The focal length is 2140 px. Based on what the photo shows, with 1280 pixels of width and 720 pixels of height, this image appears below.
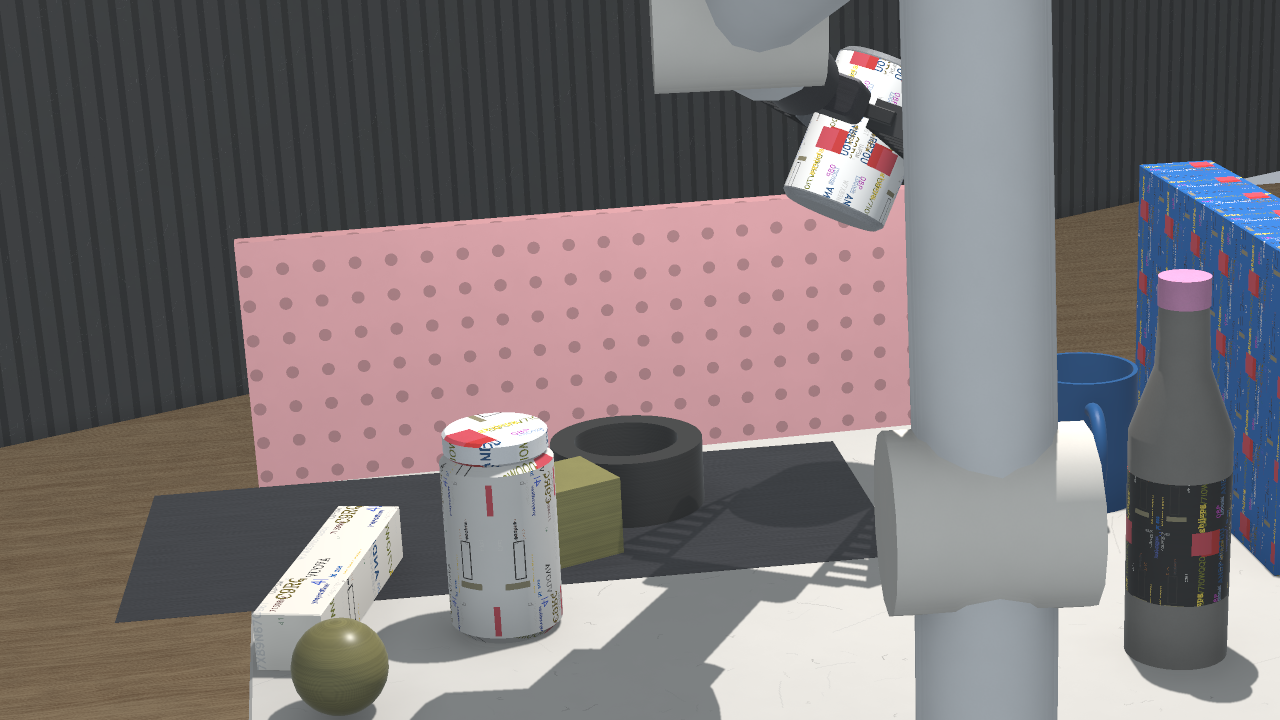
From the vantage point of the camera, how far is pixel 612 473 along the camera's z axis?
1505 mm

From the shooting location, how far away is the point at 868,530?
1.490 meters

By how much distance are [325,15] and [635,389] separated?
2889 millimetres

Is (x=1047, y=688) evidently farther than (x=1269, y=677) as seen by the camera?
No

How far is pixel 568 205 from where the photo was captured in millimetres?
5167

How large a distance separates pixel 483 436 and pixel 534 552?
7.9cm

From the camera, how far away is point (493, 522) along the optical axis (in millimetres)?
1306

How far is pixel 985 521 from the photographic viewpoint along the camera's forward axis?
962mm

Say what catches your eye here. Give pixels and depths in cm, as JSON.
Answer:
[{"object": "bottle", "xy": [1179, 491], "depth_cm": 122.2}, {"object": "can", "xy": [851, 155], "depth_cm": 143.3}]

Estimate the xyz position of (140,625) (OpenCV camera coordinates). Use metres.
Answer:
(-0.834, 0.443, 3.566)

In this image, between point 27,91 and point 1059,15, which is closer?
point 27,91

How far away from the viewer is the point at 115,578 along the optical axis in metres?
3.774

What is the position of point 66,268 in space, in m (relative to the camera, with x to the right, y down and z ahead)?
(-1.211, -0.193, 4.513)

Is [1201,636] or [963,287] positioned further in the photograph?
[1201,636]

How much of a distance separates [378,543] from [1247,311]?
0.591 meters

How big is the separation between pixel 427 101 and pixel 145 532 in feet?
11.230

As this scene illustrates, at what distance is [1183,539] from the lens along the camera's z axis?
1230mm

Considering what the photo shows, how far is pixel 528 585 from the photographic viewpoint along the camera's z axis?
132.2cm
